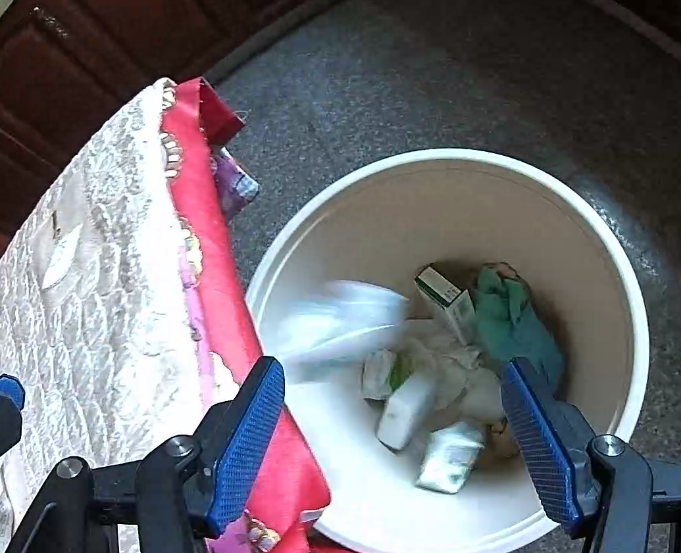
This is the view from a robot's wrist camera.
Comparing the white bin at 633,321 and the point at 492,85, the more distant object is the point at 492,85.
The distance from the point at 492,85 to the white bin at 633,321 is 77.5 cm.
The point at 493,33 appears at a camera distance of 83.5 cm.
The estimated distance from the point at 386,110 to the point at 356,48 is 28.5 cm.
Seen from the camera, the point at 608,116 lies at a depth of 64.6 cm.
